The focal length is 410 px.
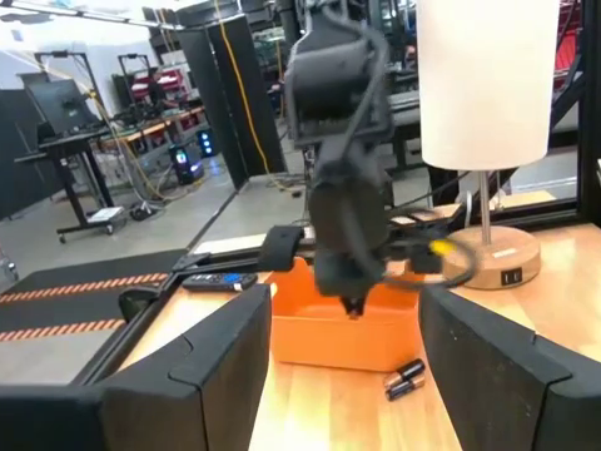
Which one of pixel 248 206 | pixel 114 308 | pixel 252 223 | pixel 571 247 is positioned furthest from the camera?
pixel 248 206

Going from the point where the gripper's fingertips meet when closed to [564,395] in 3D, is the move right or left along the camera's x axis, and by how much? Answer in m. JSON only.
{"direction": "right", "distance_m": 0.022}

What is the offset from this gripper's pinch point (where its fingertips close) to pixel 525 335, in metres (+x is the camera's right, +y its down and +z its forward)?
(0.027, 0.000, -0.036)

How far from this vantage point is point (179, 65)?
473.4cm

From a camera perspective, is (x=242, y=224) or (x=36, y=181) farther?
(x=36, y=181)

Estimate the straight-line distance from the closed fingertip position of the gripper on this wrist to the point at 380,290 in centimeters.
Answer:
44.0

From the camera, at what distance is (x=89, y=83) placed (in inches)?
175.91

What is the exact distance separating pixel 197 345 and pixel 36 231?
551.7cm

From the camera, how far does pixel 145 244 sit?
353.8 cm

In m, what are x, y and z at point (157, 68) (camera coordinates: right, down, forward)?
(-1.636, -1.795, 4.704)

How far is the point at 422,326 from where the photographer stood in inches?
4.09

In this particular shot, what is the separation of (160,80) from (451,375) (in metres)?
5.203

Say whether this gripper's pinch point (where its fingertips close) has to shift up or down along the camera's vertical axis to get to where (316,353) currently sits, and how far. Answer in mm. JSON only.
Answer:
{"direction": "down", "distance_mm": 119}

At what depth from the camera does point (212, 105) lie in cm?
383.7

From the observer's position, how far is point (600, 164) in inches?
23.13

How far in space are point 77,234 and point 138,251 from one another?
126.5cm

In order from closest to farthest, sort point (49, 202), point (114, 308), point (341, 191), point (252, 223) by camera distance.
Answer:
point (341, 191)
point (114, 308)
point (252, 223)
point (49, 202)

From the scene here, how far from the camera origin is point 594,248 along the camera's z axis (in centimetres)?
55.7

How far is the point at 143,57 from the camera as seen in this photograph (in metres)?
4.791

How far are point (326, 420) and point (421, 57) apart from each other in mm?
413

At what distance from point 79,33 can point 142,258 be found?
110.42 inches

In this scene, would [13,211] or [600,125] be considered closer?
[600,125]

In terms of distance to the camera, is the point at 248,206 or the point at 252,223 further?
the point at 248,206

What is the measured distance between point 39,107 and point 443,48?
4008 millimetres

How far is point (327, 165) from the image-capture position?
0.286m

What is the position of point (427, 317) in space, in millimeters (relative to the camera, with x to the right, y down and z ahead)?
(32, 23, 100)

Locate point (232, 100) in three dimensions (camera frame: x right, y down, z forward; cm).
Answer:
(-64.7, -118.5, 390.1)
